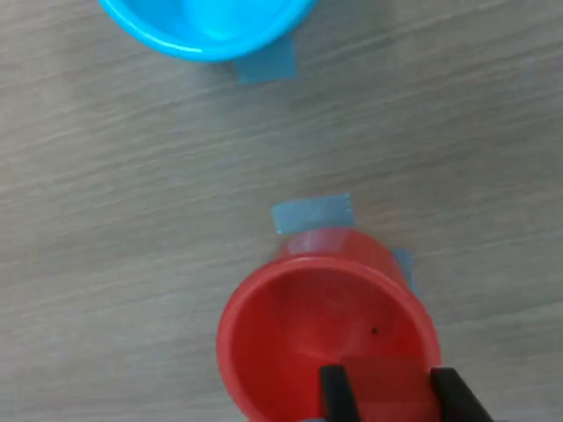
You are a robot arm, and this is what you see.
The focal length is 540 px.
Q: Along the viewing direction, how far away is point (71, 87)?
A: Approximately 29.6 centimeters
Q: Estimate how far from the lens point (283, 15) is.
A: Approximately 19.8 centimeters
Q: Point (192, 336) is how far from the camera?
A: Approximately 32.4 centimeters
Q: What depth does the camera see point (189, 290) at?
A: Approximately 31.6 centimeters
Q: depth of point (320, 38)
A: Approximately 26.8 centimeters
